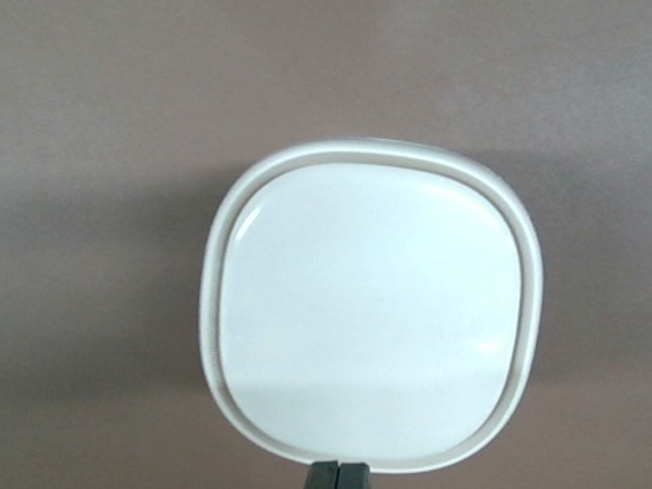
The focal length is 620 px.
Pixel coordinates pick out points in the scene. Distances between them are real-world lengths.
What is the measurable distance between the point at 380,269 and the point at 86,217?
0.226 meters

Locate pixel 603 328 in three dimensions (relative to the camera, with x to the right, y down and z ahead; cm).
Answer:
(17.0, 5.2, 36.1)

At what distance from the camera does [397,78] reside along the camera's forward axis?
355mm

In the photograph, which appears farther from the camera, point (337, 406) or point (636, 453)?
point (636, 453)

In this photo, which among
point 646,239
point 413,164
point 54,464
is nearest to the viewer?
point 413,164

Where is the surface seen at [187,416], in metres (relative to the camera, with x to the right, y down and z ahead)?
(-0.087, 0.110, 0.395)

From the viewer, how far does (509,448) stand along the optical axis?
0.377 metres

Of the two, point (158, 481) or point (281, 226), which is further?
point (158, 481)

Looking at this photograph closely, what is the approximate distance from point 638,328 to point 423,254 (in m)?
0.209

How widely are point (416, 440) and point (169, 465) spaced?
0.727 ft

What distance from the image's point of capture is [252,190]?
0.237 m

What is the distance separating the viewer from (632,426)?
36.7 centimetres

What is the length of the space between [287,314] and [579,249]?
206 millimetres

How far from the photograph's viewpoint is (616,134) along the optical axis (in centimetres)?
34.6

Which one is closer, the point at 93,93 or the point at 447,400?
the point at 447,400

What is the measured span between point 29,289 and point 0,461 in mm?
118

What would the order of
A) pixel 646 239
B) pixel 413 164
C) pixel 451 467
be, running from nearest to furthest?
pixel 413 164 → pixel 646 239 → pixel 451 467

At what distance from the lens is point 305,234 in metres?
0.233

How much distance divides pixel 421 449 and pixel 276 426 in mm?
59

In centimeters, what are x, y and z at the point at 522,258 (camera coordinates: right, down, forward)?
(7.4, 0.5, 22.7)

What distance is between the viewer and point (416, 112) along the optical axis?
0.356 metres

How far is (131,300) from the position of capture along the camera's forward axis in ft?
1.275

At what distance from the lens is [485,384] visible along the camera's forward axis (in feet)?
0.767
